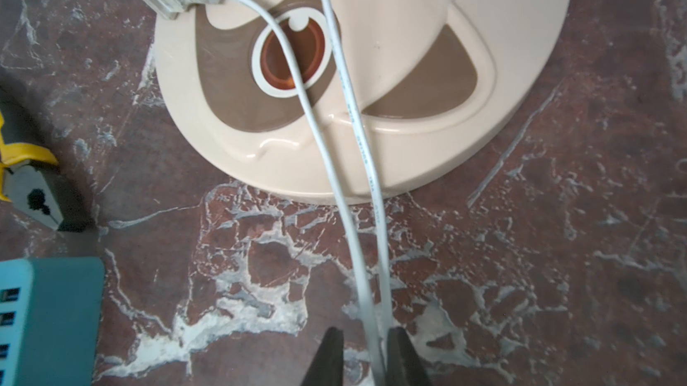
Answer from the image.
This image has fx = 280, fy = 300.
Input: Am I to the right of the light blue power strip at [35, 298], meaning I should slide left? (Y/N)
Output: Y
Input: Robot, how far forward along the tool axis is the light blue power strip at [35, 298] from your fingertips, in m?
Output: Estimated 0.027 meters.
